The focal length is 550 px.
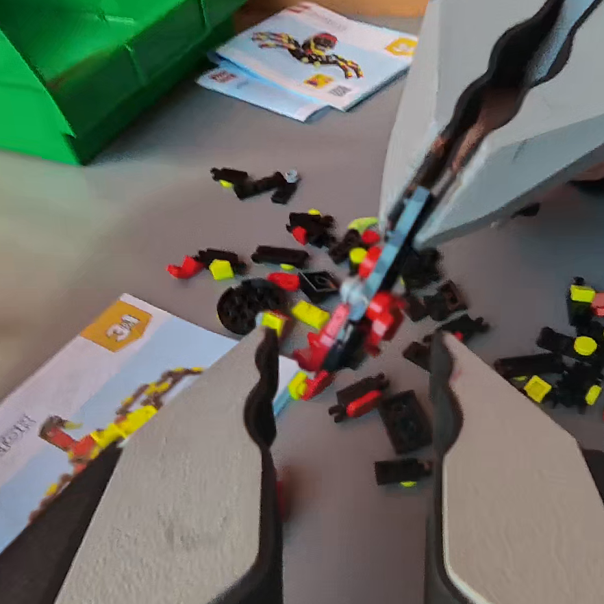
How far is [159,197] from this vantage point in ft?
1.11

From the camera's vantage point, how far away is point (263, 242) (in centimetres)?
29.8

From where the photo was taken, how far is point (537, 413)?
0.10 meters

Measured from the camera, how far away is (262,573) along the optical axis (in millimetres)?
68

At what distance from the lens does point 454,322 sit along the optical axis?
22.9cm

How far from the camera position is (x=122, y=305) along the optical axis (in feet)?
0.90

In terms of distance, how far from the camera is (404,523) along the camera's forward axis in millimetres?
180

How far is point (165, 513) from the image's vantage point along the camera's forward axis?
79 millimetres

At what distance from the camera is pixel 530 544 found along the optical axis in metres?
0.07
